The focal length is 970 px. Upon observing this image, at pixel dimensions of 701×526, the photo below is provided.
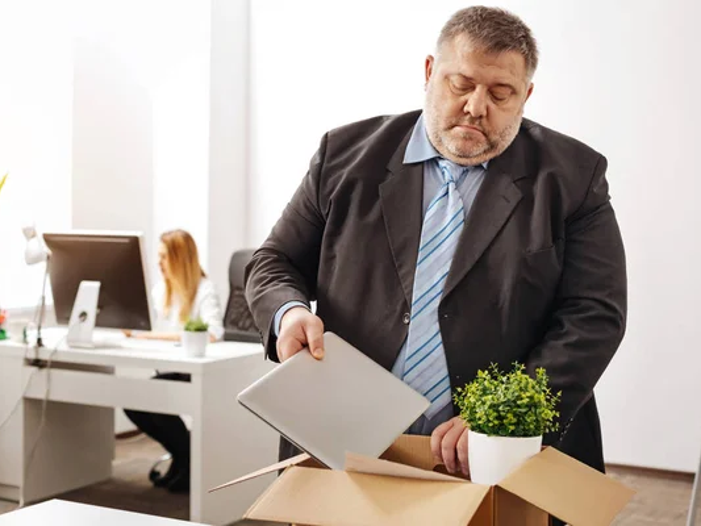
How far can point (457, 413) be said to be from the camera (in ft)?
5.13

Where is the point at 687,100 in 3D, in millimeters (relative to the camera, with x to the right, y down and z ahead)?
(1698, -819, 4861)

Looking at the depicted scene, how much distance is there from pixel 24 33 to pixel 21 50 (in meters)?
0.10

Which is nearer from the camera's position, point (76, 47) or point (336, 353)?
point (336, 353)

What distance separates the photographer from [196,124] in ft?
19.5

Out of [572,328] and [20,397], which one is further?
[20,397]

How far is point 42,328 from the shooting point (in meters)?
4.84

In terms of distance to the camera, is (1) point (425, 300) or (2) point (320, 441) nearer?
(2) point (320, 441)

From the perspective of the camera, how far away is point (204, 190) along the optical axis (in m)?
5.92

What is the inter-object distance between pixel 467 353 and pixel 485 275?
0.43 ft

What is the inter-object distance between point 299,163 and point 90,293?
2254 millimetres

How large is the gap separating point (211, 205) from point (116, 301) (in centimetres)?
194

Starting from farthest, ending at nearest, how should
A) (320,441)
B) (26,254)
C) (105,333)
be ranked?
1. (105,333)
2. (26,254)
3. (320,441)

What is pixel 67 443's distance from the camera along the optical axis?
4427 mm

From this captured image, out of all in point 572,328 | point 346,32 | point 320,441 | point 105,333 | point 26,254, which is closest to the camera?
point 320,441

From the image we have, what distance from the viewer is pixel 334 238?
1.72 m

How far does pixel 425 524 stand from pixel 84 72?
16.7ft

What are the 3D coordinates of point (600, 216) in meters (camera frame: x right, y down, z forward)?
(0.43, -0.08, 1.65)

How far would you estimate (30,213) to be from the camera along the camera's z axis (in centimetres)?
546

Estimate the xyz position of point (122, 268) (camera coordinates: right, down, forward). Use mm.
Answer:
(-934, 24, 3987)

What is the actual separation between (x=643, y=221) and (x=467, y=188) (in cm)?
356

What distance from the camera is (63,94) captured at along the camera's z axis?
5.57 m

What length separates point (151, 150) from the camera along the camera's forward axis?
19.8 ft
